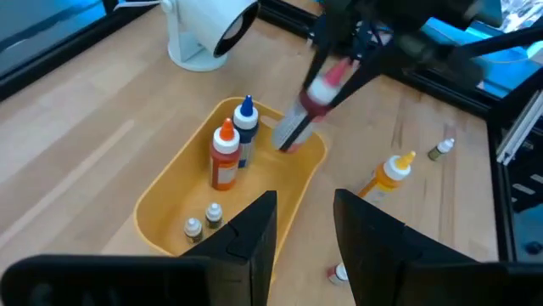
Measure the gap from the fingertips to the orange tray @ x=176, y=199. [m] Roughly 0.242 meters.
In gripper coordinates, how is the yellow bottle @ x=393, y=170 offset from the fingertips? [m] Right: 0.129 meters, down: 0.070 meters and forward: 0.199 meters.
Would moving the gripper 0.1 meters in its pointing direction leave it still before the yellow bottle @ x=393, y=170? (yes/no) Yes.
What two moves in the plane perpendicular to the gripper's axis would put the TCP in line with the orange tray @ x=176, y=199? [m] Left: 0.123 meters and down: 0.100 meters.
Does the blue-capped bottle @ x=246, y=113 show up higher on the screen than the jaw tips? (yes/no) Yes.
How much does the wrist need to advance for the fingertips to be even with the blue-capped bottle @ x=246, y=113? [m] Roughly 0.208 meters.
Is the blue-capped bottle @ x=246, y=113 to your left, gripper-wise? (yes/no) Yes.
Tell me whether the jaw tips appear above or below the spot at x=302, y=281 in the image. Above.
